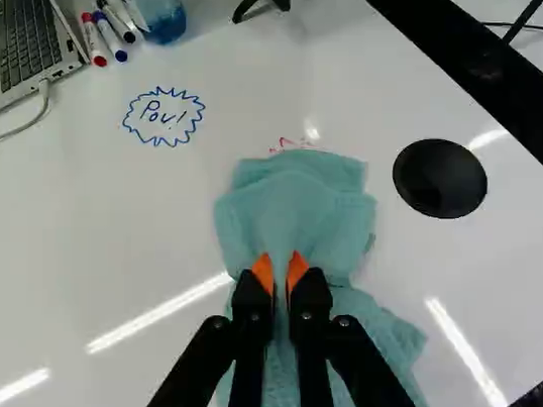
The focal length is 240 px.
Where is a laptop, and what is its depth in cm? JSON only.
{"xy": [28, 37], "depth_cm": 36.9}
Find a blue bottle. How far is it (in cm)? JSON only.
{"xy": [152, 7], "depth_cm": 30.4}
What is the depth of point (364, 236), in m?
0.212
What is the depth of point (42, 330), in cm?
24.0
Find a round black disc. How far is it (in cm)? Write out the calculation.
Pixel: (441, 177)
Opposite edges: (393, 178), (486, 178)
Size in the image = 486 − 393 = 93 px
Physical size ≈ 9.2 cm
Depth = focal length × physical size ÷ size in the image = 240 × 9.2 ÷ 93 = 23.7 cm
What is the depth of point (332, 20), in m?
0.329
